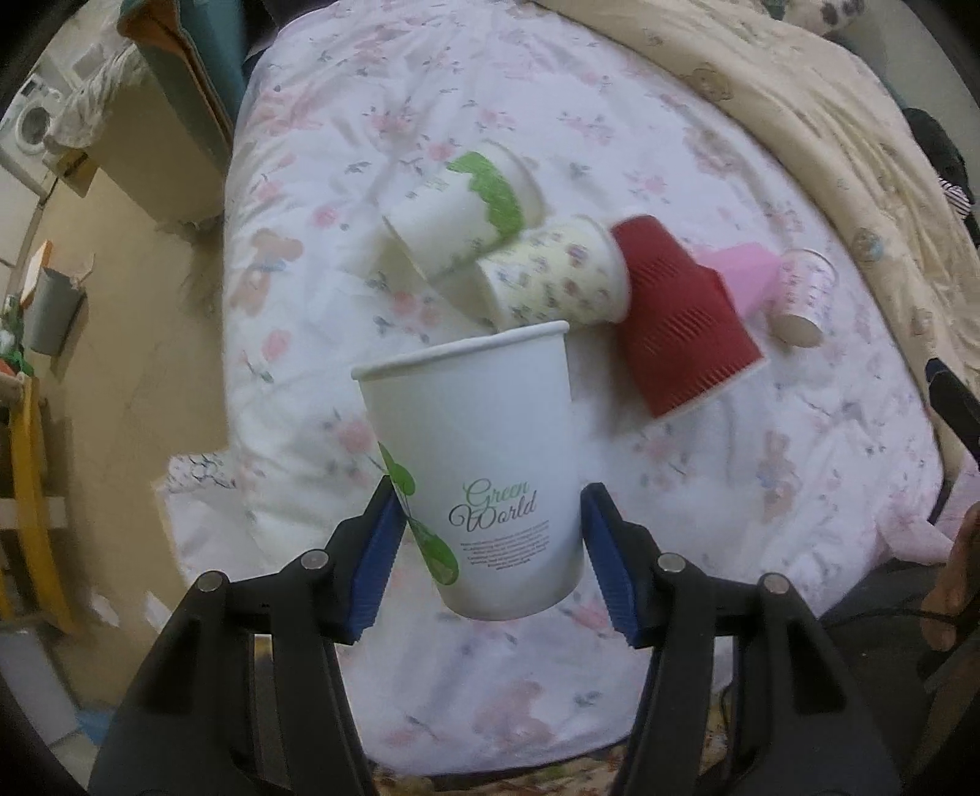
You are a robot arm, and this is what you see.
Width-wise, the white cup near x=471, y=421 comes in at 0.05 metres.
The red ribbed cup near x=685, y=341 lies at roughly 0.18 metres from the camera.
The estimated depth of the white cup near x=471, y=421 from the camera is 0.08 metres.
